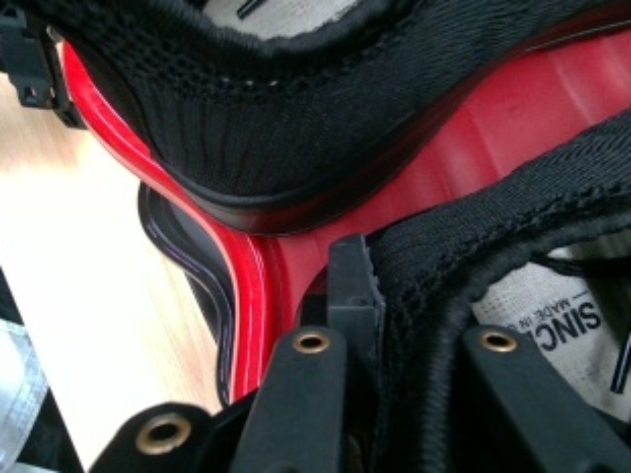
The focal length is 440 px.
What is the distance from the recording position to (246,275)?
17.4 centimetres

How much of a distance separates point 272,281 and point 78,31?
11.4 centimetres

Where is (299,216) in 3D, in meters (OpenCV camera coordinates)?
(-0.005, -0.007, 0.146)

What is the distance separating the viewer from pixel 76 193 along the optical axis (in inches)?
18.31

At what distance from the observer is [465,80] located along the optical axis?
10.8 cm

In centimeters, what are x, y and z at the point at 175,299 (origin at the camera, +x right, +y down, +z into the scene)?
(-14.4, 6.5, 46.5)

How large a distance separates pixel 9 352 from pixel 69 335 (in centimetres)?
9.6

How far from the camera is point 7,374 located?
47.1cm

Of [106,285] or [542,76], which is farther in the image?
[106,285]

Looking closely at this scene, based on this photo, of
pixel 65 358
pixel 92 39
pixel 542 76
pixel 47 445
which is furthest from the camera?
pixel 47 445

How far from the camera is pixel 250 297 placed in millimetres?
174

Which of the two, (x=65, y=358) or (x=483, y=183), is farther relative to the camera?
(x=65, y=358)

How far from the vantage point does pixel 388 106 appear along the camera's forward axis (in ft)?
0.337

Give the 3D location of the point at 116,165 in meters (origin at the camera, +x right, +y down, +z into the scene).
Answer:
(-0.210, -0.076, 0.481)

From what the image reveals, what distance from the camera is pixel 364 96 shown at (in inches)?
3.79

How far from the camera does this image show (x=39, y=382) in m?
0.481

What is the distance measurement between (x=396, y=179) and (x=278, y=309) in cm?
6.8

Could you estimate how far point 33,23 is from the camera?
1.057ft

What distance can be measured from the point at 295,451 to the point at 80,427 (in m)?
0.456

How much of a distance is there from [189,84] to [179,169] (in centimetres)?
4.2

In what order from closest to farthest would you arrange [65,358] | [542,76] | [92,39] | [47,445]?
1. [92,39]
2. [542,76]
3. [65,358]
4. [47,445]

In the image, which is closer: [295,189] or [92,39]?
[92,39]
